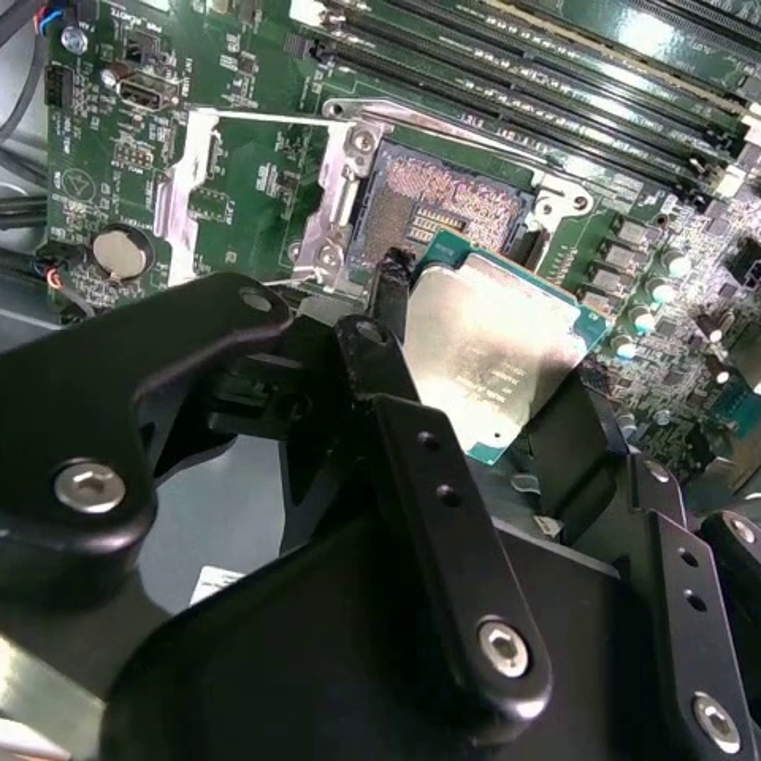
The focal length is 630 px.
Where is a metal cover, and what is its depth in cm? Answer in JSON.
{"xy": [495, 336], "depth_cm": 14.4}
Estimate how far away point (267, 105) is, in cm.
21.8
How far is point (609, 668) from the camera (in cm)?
7.6
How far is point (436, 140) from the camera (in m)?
0.221
